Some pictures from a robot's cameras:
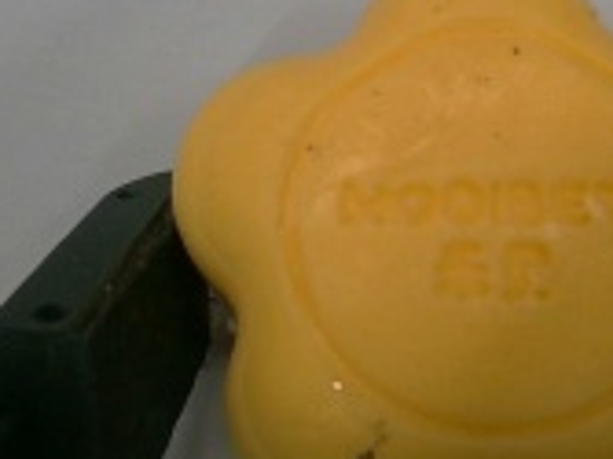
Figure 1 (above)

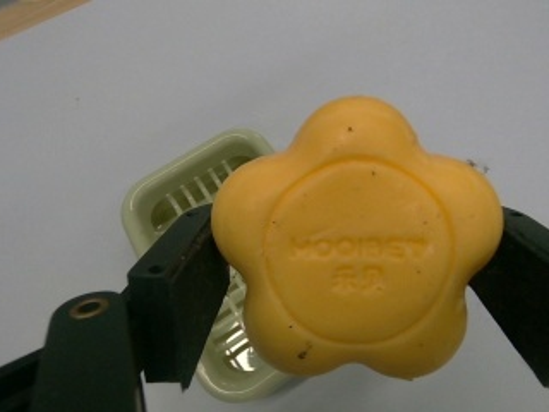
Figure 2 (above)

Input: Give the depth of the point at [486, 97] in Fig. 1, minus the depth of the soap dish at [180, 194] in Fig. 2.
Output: -0.144 metres.
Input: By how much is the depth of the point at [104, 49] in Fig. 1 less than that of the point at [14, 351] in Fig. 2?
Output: 0.090 metres.
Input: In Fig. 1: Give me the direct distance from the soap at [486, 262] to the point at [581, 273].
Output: Approximately 0.008 metres.
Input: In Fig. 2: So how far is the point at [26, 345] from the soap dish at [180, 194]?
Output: Approximately 0.113 metres.
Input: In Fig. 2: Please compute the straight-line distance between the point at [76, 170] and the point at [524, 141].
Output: Approximately 0.279 metres.
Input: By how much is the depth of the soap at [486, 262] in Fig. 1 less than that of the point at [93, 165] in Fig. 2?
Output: 0.182 metres.
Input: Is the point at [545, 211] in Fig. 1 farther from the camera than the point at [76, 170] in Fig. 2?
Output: No.
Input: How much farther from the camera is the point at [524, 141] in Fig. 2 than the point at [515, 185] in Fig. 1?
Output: 0.146 metres.
